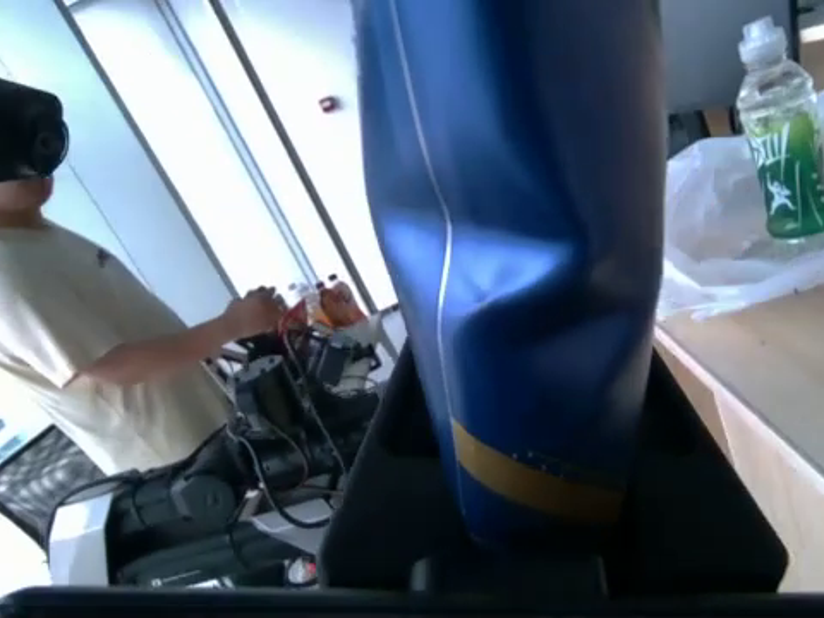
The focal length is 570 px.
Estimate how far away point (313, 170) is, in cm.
360.9
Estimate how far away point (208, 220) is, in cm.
365.7
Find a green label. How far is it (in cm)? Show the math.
Pixel: (787, 151)
Edge pixels: (779, 123), (806, 235)
Size in pixels = √((806 - 779)² + (235 - 123)²) = 115 px
Physical size ≈ 13.1 cm
Depth = focal length · physical size / size in pixels = 570 · 13.1 / 115 = 64.9 cm
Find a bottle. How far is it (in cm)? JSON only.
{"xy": [776, 102], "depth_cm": 59.7}
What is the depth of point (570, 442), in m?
0.063
